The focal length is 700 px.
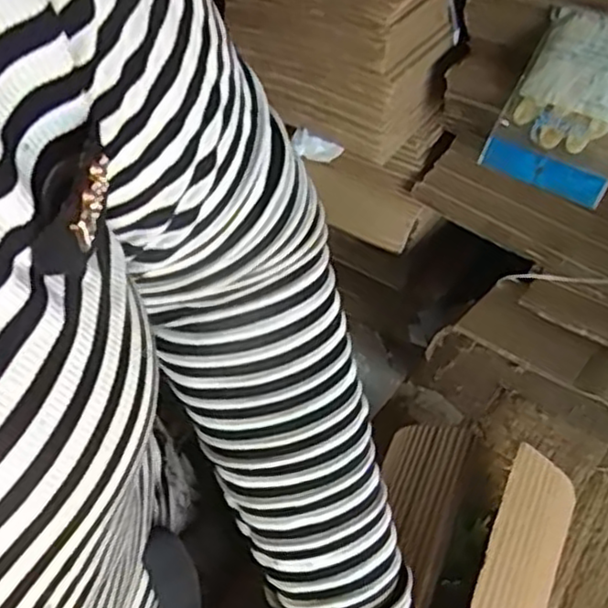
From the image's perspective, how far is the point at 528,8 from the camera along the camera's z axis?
2.439 feet

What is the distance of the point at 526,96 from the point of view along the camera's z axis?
2.396ft

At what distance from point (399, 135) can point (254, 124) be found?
0.59 meters

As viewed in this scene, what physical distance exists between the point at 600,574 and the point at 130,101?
0.55 metres

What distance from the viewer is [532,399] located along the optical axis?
26.90 inches

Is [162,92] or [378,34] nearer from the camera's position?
[162,92]

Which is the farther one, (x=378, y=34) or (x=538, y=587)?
(x=378, y=34)

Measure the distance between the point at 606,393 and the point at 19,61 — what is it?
0.63 m

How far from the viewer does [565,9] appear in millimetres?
709

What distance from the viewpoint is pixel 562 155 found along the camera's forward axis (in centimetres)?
71.1

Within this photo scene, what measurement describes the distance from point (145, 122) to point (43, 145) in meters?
0.05

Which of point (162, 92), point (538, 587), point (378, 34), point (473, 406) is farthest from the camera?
point (378, 34)

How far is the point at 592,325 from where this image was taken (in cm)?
70.4

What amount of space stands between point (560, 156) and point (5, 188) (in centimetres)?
64.8

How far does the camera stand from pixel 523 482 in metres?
0.49

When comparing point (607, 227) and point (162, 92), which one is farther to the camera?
point (607, 227)

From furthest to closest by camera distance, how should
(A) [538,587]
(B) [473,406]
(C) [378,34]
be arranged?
(C) [378,34] → (B) [473,406] → (A) [538,587]

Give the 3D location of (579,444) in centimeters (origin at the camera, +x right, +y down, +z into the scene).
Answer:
(26.0, 13.3, 64.8)

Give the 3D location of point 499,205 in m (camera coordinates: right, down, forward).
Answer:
(0.219, -0.109, 0.781)

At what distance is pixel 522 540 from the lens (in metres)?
0.49

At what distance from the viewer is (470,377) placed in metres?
0.71

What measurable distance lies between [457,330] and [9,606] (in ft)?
1.95

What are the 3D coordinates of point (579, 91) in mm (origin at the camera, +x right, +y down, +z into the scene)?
(276, -212, 702)
